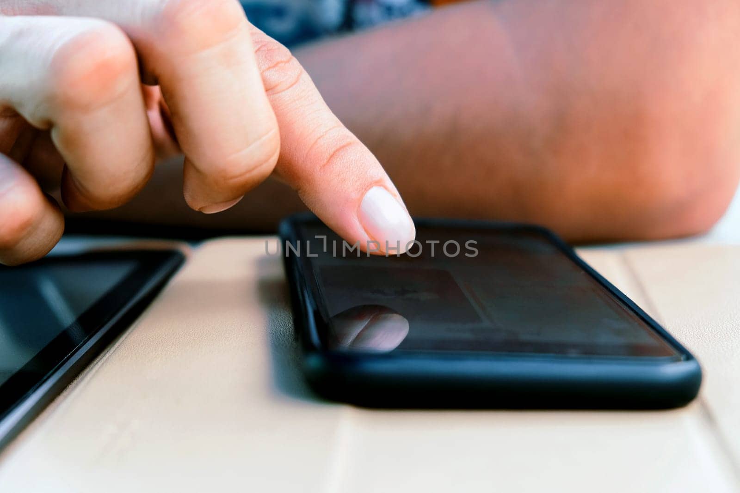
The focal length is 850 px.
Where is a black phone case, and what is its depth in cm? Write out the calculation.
Pixel: (481, 368)
Edge pixels: (298, 332), (697, 389)
Apparent span = sqrt((697 - 298)**2 + (389 - 332)**2) = 403 px
True span ~ 7.5 cm
Depth = focal length * true span / apparent span = 850 * 7.5 / 403 = 15.8 cm
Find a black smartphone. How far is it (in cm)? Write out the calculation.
Pixel: (475, 325)
Edge pixels: (292, 292), (697, 363)
Apparent span = sqrt((697 - 292)**2 + (363 - 292)**2) = 411 px
True span ~ 8.4 cm
Depth = focal length * true span / apparent span = 850 * 8.4 / 411 = 17.4 cm
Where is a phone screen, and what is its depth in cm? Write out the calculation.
Pixel: (471, 298)
Edge pixels: (317, 280), (678, 354)
Apparent span = sqrt((678 - 317)**2 + (354 - 280)**2) = 369 px
True span ~ 8.2 cm
Depth = focal length * true span / apparent span = 850 * 8.2 / 369 = 18.9 cm
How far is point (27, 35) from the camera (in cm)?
17.4
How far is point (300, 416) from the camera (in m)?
0.158
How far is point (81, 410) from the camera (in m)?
0.160
